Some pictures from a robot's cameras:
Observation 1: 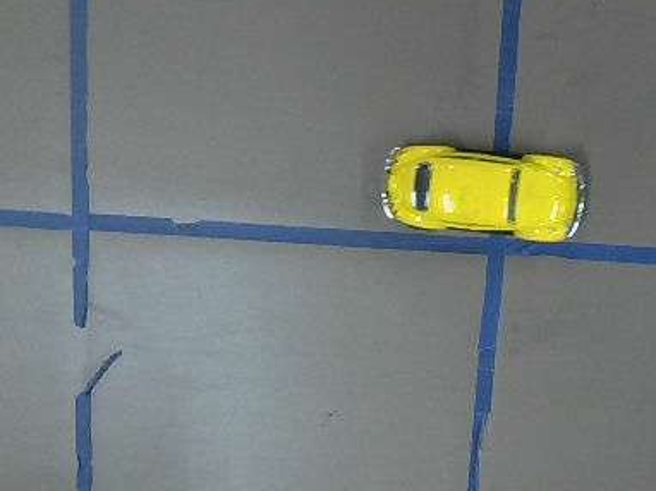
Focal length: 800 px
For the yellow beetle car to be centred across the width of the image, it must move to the left.
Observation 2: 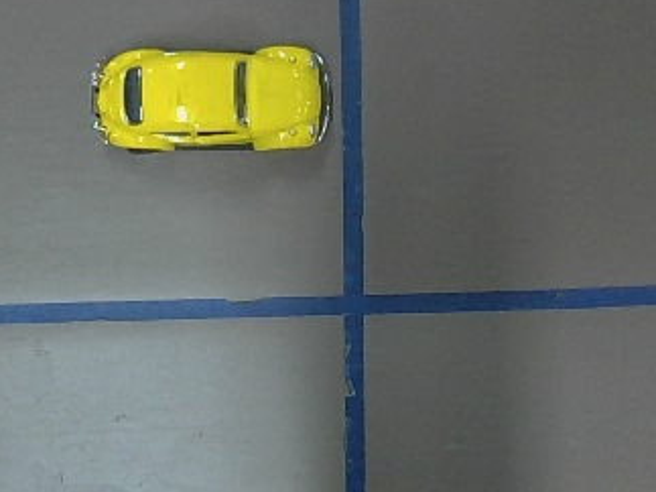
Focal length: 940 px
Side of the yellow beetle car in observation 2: left.
